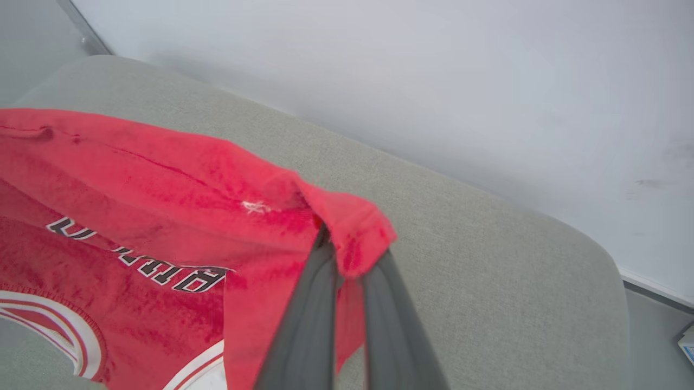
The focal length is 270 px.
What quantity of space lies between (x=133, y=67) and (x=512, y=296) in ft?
2.677

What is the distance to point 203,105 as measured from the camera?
49.4 centimetres

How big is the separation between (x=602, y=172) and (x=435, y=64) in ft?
1.208

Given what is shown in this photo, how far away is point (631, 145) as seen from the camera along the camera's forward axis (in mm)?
407

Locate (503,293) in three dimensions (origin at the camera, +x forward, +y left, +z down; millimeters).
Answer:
(357, -216, 138)

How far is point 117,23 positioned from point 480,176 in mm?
916

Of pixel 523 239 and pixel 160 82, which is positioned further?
pixel 160 82

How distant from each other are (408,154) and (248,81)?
40.3 centimetres

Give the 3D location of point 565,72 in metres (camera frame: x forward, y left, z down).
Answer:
(0.364, -0.315, -0.173)

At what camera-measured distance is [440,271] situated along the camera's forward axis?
36.2 centimetres

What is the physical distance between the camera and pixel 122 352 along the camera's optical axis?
26.0 centimetres

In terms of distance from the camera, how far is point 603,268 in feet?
1.346

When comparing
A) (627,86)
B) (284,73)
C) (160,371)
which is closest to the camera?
(160,371)

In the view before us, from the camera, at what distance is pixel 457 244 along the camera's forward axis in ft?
1.268

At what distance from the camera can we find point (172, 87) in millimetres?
516

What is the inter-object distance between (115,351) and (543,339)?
1.650 feet

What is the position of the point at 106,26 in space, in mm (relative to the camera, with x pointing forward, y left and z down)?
(616, 592, -412)

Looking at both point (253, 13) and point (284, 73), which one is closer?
point (253, 13)

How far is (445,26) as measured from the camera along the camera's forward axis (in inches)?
14.73

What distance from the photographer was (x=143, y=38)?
60.5 cm

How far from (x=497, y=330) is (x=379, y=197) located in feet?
0.774

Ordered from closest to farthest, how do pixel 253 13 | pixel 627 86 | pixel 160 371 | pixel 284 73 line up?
pixel 160 371 → pixel 627 86 → pixel 253 13 → pixel 284 73
